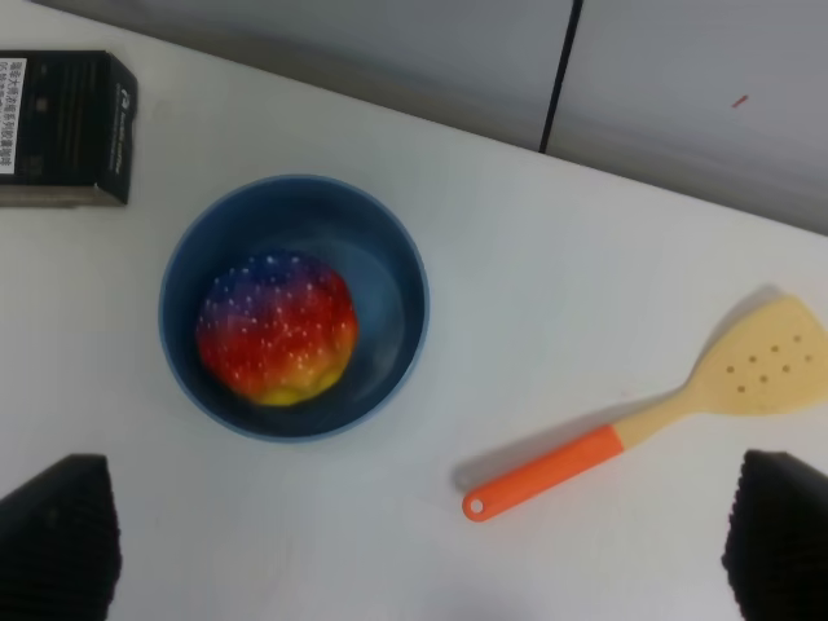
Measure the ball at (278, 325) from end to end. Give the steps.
Physical size ≈ 7.0 cm
Opposite edges: (243, 396), (313, 257)
Apparent size = √((313 − 243)² + (396 − 257)²) = 156 px
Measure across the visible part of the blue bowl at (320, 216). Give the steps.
Physical size ≈ 11.2 cm
Opposite edges: (293, 176), (293, 439)
Apparent size = 439 − 176 = 263 px
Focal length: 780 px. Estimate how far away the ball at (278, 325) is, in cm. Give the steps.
Depth = focal length × physical size ÷ apparent size = 780 × 7.0 ÷ 156 = 35.0 cm
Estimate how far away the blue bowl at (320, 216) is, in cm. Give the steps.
Depth = focal length × physical size ÷ apparent size = 780 × 11.2 ÷ 263 = 33.2 cm
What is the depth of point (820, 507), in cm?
10.2
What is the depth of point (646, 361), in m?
0.368
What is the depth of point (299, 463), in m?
0.370
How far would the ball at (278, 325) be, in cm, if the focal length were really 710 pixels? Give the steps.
Depth = focal length × physical size ÷ apparent size = 710 × 7.0 ÷ 156 = 31.9 cm
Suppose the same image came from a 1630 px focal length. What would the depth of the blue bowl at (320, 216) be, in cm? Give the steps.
Depth = focal length × physical size ÷ apparent size = 1630 × 11.2 ÷ 263 = 69.4 cm
